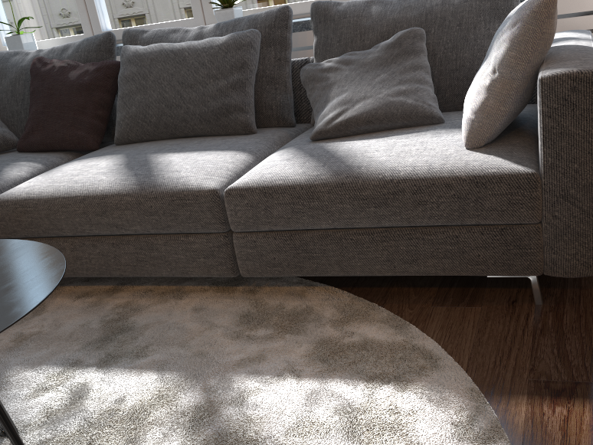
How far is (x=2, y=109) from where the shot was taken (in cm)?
331

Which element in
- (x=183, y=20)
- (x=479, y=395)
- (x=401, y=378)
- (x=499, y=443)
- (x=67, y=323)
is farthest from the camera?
(x=183, y=20)

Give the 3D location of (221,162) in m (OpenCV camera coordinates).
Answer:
(-0.26, -0.20, 2.36)

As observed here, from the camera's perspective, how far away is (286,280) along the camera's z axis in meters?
2.36

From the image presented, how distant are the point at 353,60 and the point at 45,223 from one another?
125 cm

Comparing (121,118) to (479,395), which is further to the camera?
(121,118)

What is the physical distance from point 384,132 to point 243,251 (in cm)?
65

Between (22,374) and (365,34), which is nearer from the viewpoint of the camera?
(22,374)

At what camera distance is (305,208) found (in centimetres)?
204

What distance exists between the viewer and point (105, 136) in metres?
3.18

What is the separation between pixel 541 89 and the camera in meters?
1.71

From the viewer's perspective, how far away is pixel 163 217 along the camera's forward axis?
7.31 ft

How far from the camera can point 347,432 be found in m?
1.48

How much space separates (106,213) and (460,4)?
1.49 meters

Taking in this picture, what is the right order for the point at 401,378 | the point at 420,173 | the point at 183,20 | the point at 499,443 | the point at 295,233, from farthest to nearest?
1. the point at 183,20
2. the point at 295,233
3. the point at 420,173
4. the point at 401,378
5. the point at 499,443

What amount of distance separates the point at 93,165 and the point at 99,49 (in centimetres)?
80

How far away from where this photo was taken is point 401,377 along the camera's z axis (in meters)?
1.65

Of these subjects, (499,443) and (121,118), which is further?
(121,118)

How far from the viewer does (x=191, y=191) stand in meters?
2.18

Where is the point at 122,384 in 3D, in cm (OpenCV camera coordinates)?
(-47, 44, 186)

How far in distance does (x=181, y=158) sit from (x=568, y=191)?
1.35 metres

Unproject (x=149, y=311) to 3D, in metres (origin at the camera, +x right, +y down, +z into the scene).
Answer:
(-0.49, 0.30, 2.30)

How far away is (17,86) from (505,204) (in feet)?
8.01
